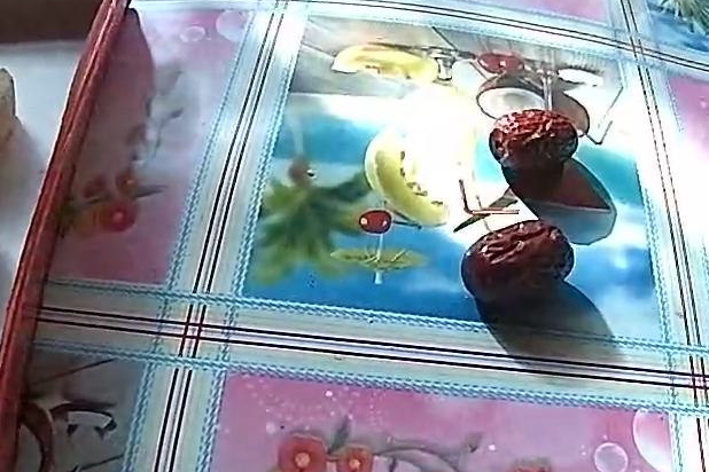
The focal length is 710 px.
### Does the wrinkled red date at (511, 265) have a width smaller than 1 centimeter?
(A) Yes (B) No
(B) No

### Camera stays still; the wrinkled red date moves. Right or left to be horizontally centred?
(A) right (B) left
(B) left

